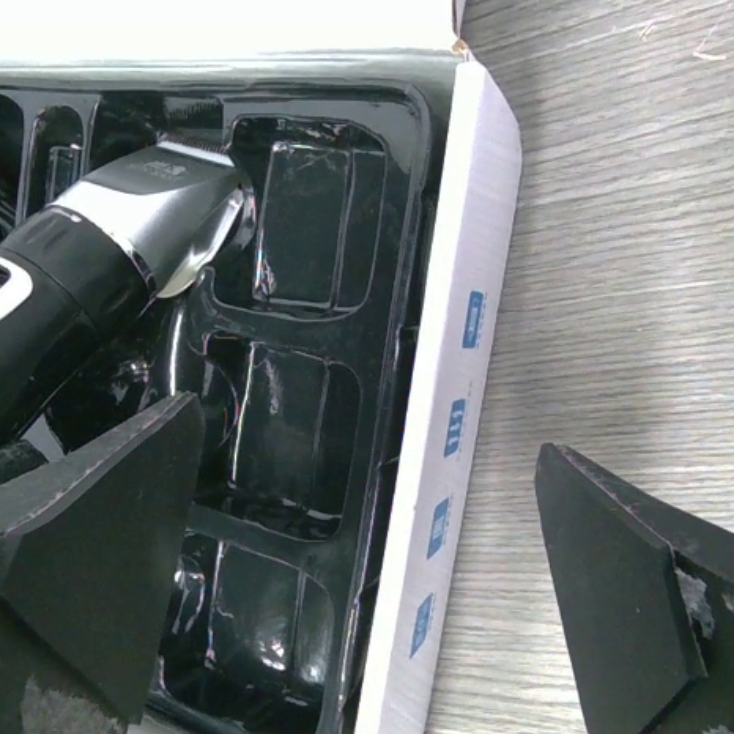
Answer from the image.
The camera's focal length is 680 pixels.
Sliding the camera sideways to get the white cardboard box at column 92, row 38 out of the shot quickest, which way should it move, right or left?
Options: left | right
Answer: right
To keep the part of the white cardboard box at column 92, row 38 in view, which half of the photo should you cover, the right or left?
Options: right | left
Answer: right
